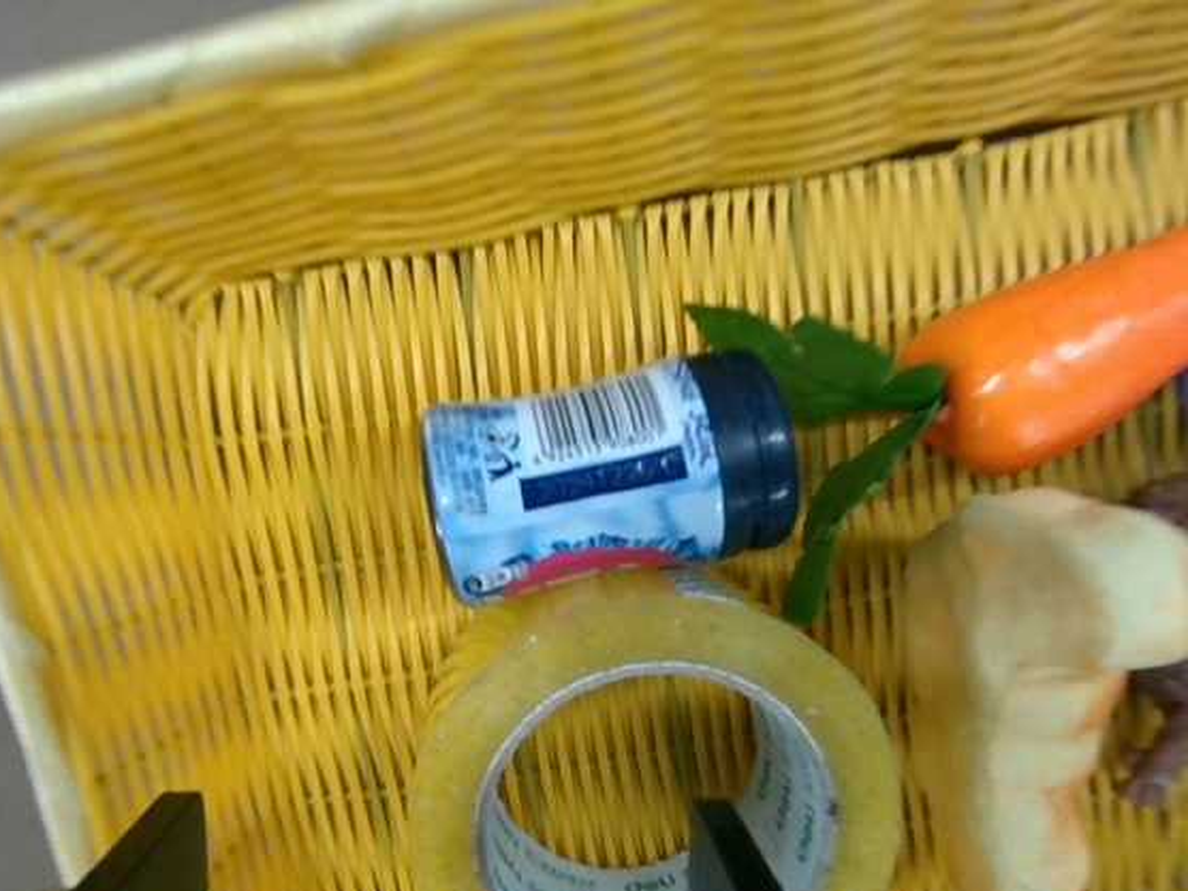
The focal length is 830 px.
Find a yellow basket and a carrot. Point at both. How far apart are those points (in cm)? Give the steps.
Yellow basket: at (221, 251), depth ≈ 19.3 cm
Carrot: at (1056, 353), depth ≈ 18.2 cm
Offset in the image plane ≈ 19.1 cm
Depth offset = 19.3 - 18.2 = 1.1 cm
Total distance = √(offset in the image plane² + depth offset²) = √(19.1² + 1.1²) = 19.1 cm
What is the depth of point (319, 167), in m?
0.173
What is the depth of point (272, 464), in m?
0.219
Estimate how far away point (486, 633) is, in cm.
19.7
